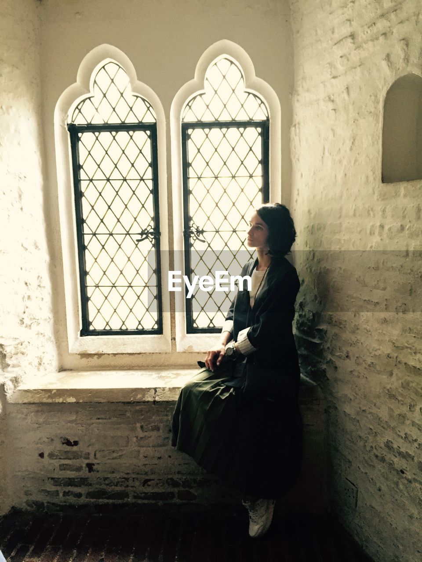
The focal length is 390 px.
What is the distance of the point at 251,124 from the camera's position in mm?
3156

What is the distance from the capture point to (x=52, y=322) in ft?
10.5

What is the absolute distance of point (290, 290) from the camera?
2.28 metres

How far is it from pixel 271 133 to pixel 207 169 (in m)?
0.58

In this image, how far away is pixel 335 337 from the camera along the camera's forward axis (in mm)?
2512

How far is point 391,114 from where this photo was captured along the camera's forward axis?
6.95ft

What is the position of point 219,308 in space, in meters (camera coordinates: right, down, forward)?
(0.07, 0.23, 3.32)

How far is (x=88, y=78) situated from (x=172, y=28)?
2.49ft

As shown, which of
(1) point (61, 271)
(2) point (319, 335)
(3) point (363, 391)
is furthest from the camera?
(1) point (61, 271)

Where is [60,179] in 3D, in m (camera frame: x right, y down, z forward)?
(-1.22, -0.82, 3.15)

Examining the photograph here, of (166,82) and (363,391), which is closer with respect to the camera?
(363,391)

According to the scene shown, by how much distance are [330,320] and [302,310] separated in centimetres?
37

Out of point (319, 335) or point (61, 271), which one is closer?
point (319, 335)

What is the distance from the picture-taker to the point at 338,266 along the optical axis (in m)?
2.45

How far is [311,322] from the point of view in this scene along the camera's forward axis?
278 centimetres

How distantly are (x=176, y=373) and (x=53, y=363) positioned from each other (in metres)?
1.02

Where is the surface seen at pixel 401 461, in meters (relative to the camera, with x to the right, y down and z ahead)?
(0.98, 0.93, 2.01)

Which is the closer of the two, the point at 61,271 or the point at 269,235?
the point at 269,235

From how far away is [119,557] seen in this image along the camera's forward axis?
234 centimetres

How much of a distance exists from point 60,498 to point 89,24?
3.52 m

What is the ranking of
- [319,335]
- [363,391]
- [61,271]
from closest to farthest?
[363,391] → [319,335] → [61,271]

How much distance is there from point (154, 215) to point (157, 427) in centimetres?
165

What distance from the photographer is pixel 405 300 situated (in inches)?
76.0
